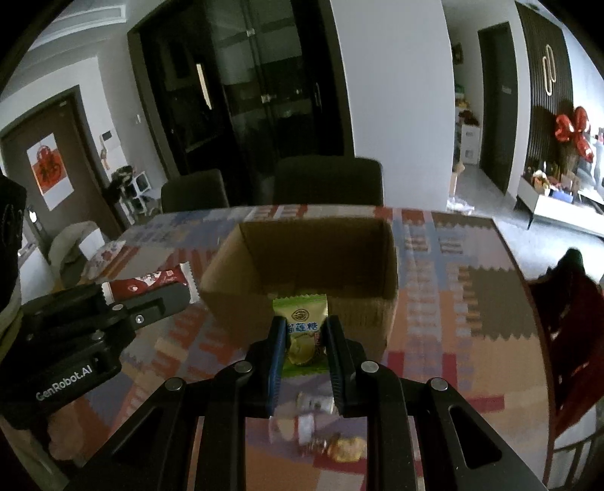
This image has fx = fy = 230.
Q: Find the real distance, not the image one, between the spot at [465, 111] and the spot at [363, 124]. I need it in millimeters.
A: Roughly 2735 mm
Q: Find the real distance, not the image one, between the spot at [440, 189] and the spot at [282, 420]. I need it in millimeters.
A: Roughly 1461 mm
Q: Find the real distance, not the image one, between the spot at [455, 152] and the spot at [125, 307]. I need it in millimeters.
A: Roughly 3751 mm
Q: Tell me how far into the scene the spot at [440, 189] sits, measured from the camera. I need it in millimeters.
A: Roughly 1229 mm
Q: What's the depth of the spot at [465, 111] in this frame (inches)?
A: Roughly 89.5 in
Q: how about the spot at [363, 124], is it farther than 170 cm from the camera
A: No
